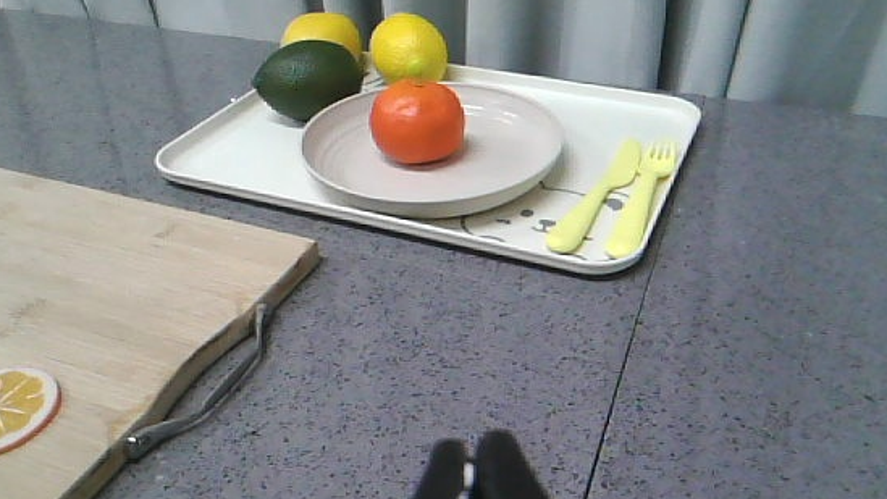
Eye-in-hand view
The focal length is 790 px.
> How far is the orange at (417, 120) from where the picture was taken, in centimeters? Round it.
57 cm.
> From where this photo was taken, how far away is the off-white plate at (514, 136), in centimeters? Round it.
65 cm.
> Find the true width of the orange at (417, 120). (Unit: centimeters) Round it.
7 cm.
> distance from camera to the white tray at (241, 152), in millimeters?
637 mm.
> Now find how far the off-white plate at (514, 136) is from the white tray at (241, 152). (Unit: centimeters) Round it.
22 cm.
